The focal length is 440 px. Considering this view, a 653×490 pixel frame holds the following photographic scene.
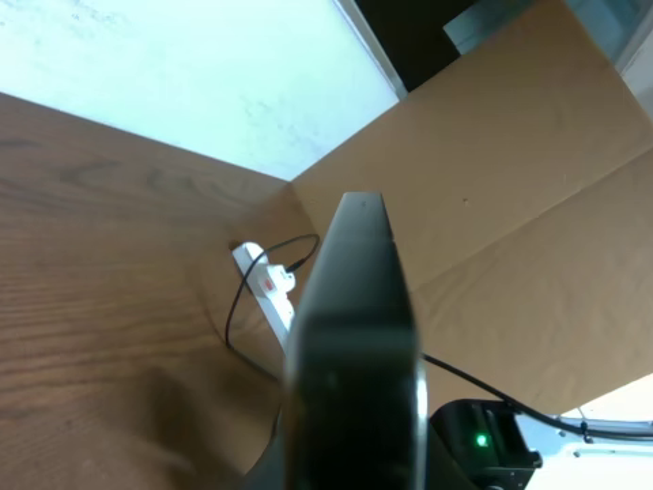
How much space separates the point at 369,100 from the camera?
1001 millimetres

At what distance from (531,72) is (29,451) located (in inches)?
42.47

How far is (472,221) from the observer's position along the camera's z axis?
1007 millimetres

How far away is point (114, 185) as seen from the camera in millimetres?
598

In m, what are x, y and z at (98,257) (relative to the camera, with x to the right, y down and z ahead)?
(-0.249, 0.014, 0.509)

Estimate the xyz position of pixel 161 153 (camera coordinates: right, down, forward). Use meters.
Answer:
(-0.263, -0.148, 0.737)

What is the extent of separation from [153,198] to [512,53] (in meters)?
0.84

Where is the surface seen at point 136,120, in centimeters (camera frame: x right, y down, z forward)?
(-27.8, -18.4, 67.9)

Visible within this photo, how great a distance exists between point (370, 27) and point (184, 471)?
0.77 m

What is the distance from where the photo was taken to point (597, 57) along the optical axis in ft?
3.02

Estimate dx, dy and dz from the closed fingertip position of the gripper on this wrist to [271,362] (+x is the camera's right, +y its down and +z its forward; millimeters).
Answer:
(-89, 142, 577)

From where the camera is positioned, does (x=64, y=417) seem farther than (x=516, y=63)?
No

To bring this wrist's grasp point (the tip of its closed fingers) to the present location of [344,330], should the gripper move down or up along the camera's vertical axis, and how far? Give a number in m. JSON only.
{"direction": "up", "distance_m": 0.024}

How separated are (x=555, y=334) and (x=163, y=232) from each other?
0.82 metres

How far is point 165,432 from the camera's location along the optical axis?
454 millimetres

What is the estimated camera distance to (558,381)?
3.038 feet

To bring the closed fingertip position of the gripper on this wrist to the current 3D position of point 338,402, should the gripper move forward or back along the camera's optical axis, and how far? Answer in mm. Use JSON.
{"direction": "back", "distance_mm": 44}

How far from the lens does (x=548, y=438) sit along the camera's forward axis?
350 millimetres

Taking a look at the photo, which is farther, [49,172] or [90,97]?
[90,97]

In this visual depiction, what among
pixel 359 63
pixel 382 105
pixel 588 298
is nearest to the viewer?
pixel 359 63

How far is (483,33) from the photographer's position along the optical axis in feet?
3.33

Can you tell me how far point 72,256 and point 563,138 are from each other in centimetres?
94.8

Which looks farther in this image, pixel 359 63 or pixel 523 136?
pixel 523 136

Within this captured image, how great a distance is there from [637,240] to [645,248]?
0.02 metres

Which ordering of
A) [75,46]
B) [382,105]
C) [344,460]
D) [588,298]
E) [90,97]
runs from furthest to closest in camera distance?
1. [382,105]
2. [588,298]
3. [90,97]
4. [75,46]
5. [344,460]

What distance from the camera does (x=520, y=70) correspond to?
980 mm

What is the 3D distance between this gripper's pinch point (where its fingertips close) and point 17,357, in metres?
0.39
